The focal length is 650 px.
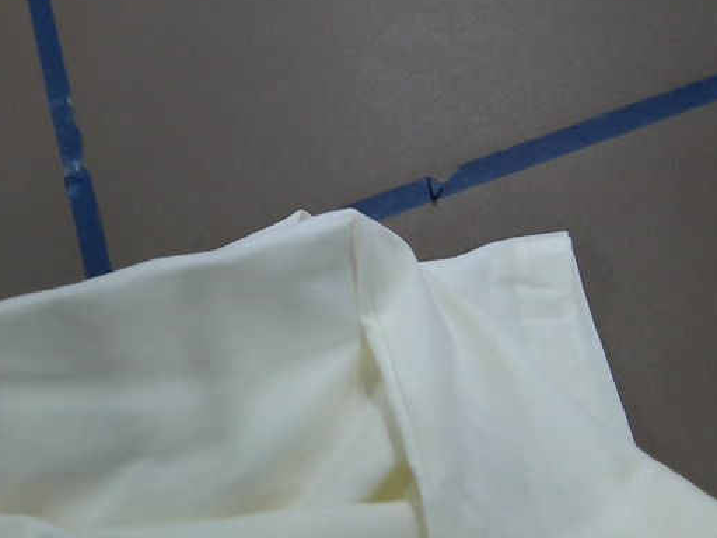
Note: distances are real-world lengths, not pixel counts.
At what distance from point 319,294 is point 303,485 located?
6.2 cm

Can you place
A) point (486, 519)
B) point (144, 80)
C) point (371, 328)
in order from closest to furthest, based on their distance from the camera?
point (486, 519) → point (371, 328) → point (144, 80)

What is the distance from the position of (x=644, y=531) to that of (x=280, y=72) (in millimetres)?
206

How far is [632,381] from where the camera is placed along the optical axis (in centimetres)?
20.6

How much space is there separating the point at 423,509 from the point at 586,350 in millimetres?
71

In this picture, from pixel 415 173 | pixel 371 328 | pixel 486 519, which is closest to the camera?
pixel 486 519

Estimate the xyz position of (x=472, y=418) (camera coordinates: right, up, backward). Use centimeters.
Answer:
(3.5, -4.6, -20.0)

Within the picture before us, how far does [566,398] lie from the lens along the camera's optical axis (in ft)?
0.668

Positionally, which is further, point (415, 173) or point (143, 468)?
point (415, 173)

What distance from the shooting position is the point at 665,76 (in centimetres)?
24.3

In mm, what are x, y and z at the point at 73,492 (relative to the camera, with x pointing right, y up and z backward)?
(-93, -73, -211)

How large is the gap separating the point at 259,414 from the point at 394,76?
0.139 m

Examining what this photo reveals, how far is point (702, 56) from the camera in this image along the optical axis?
244mm

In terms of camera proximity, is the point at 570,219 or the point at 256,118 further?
the point at 256,118

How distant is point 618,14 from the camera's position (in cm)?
25.4

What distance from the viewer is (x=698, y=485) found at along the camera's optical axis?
19.5 cm

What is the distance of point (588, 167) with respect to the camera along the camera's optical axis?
233 millimetres

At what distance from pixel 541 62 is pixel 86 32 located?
0.630 feet

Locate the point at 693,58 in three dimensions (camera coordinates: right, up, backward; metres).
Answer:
(0.126, 0.079, -0.244)

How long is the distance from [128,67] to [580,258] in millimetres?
196

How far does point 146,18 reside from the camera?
27.7 centimetres

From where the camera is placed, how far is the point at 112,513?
0.686 ft

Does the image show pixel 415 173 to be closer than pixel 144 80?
Yes
